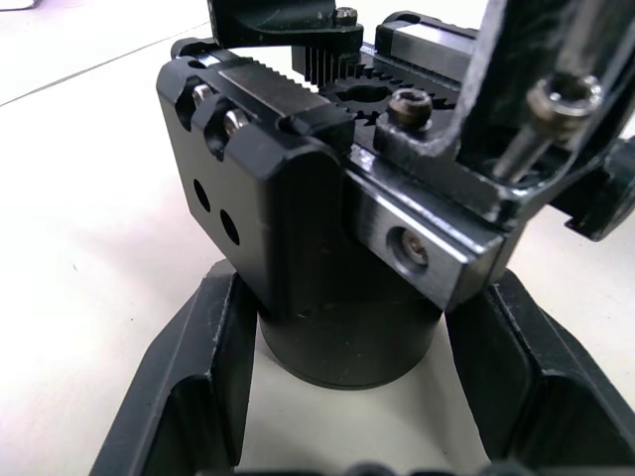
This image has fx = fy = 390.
What's the length of the vector from the spot at [38, 374] to the spot at [385, 436]? Use inches. Write numbers in words. three inches
What's the length of the vector from the spot at [418, 314] to the spot at [317, 379]? Use inches. Write numbers in words. one inch
What's the length of the vector from the spot at [92, 357] to the spot at [43, 90]? Use inches. Write numbers in words. seven inches
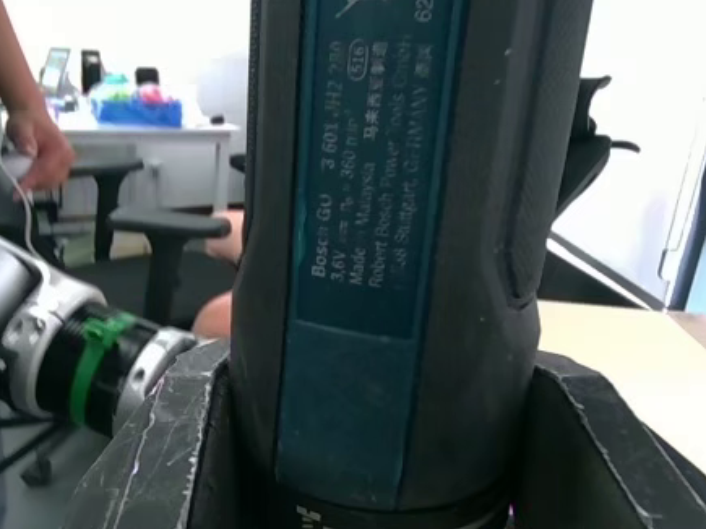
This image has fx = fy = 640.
What's the length of the vector from the spot at [90, 395] to the spot at [323, 425]? Use inches. Write numbers in words. nine inches
What's the length of the vector from the spot at [289, 232] to the spot at [5, 284]? Use inches. Write numbers in words. ten inches
